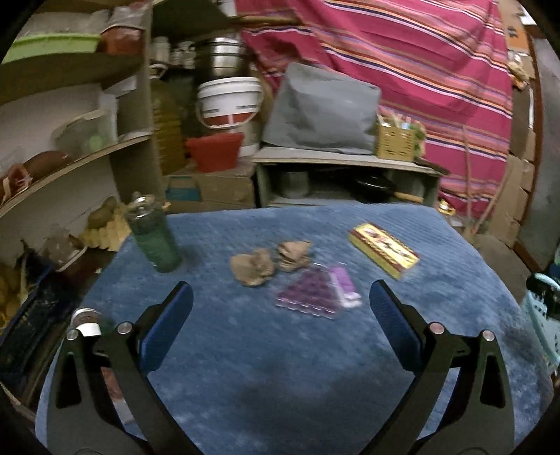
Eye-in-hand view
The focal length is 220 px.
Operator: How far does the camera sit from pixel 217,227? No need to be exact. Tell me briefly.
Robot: 40 cm from the camera.
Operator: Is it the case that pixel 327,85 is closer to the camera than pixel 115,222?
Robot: no
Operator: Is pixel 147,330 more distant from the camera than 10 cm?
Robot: no
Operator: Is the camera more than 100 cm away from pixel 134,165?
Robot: no
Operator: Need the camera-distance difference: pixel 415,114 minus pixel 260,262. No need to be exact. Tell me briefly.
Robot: The gap is 62 cm.
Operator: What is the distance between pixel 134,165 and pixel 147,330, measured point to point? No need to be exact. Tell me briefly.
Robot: roughly 82 cm
